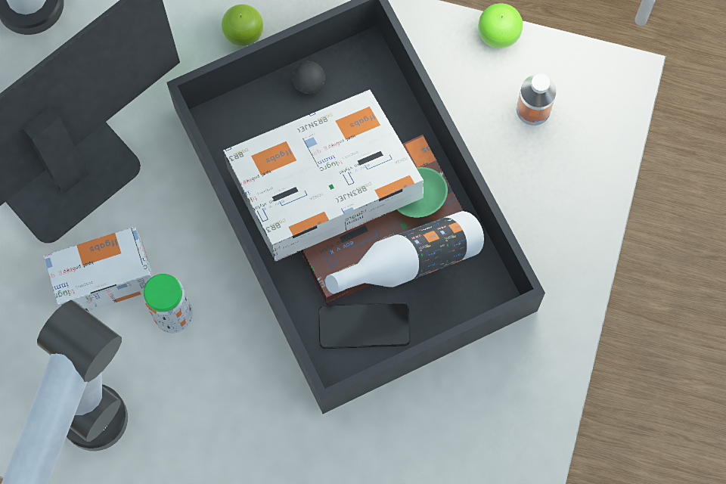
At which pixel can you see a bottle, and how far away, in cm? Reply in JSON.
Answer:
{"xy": [414, 253], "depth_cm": 250.3}

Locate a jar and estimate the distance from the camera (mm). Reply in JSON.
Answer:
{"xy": [167, 303], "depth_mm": 2528}

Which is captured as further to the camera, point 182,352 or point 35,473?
point 182,352

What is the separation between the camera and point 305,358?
253.5 cm

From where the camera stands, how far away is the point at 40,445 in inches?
88.26

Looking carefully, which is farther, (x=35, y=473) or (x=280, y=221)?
(x=280, y=221)

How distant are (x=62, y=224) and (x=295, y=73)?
0.475m

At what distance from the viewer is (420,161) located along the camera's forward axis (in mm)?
2701

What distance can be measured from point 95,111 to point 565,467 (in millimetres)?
967

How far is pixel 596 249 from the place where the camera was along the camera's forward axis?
271.1 centimetres

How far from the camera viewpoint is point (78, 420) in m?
2.461

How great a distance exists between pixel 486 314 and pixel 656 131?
3.926 ft

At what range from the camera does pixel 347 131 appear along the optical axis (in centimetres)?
266.2

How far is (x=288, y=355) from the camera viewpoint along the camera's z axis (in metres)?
2.659

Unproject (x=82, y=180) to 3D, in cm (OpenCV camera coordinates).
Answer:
(-48.1, -10.6, 273.7)

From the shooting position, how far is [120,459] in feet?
8.561

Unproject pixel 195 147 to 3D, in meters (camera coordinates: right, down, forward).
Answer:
(-0.285, -0.160, 2.712)

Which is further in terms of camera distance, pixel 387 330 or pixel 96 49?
pixel 387 330

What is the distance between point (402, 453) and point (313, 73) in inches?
26.20
